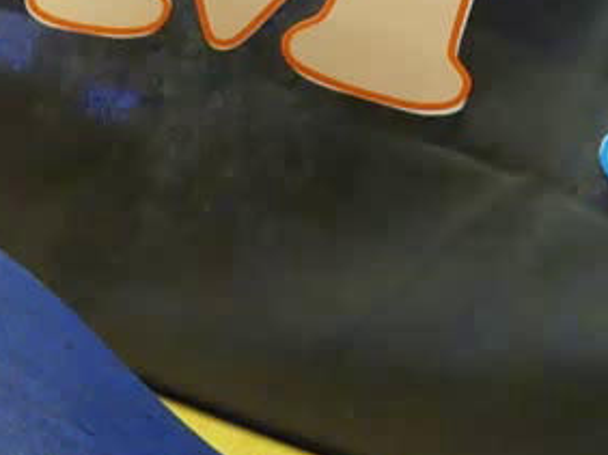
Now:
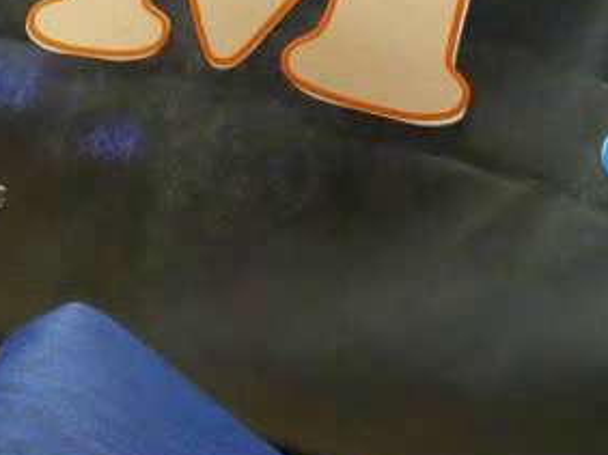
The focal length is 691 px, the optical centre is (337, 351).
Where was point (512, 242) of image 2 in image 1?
[503, 236]
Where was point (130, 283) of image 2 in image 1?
[119, 260]
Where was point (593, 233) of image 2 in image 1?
[586, 230]
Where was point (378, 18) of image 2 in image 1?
[382, 5]
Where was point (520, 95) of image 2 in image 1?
[521, 89]
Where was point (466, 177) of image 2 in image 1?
[462, 168]
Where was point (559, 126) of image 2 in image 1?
[559, 121]
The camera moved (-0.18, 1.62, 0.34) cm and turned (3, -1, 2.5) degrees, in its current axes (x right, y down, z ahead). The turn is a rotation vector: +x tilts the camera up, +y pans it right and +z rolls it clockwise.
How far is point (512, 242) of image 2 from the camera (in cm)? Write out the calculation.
Match in image 1: (503, 236)
Lens distortion: too large to triangulate
Estimated depth ~ 53.4 cm
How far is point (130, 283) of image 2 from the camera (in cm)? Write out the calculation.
Match in image 1: (119, 260)
Lens distortion: too large to triangulate
Estimated depth ~ 57.5 cm
